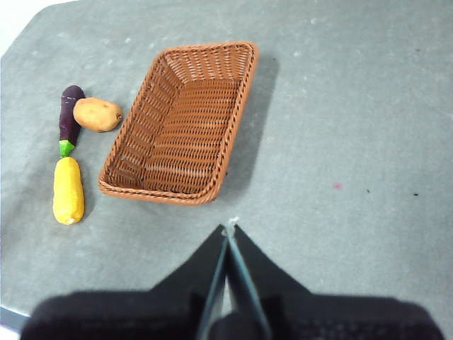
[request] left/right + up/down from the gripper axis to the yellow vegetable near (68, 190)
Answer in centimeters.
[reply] Aligning the claw with the yellow vegetable near (68, 190) in the gripper frame takes 25.5 centimeters to the left and 14.1 centimeters down.
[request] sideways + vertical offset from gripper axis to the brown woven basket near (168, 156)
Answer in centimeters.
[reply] The sideways and vertical offset from the gripper's axis to the brown woven basket near (168, 156) is 9.9 centimeters to the left and 9.1 centimeters down.
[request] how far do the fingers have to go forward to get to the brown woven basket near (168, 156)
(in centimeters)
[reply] Something like 36.3 centimeters.
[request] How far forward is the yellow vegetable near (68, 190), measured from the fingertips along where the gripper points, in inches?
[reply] 13.4 inches from the fingertips.
